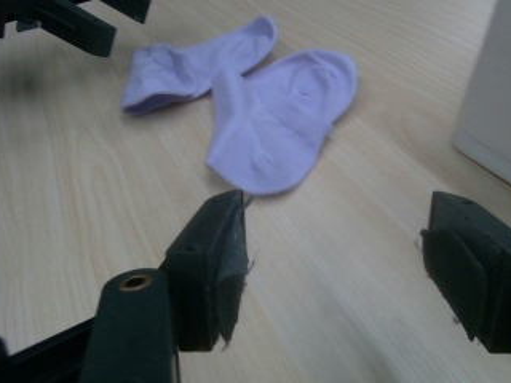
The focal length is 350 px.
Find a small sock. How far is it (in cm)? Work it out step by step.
Location: (171, 72)
Endpoints: (127, 85), (273, 43)
Size in the image = sqrt((273 - 127)**2 + (85 - 43)**2) = 152 px
True size ~ 11.5 cm
Distance from the camera = focal length * true size / size in the image = 350 * 11.5 / 152 = 26.5 cm
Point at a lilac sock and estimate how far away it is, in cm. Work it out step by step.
Location: (280, 107)
Endpoints: (215, 115), (331, 125)
Size in the image = sqrt((331 - 215)**2 + (125 - 115)**2) = 116 px
True size ~ 7.6 cm
Distance from the camera = focal length * true size / size in the image = 350 * 7.6 / 116 = 22.9 cm
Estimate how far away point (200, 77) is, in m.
0.276
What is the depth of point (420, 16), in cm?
32.9
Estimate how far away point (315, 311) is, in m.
0.154
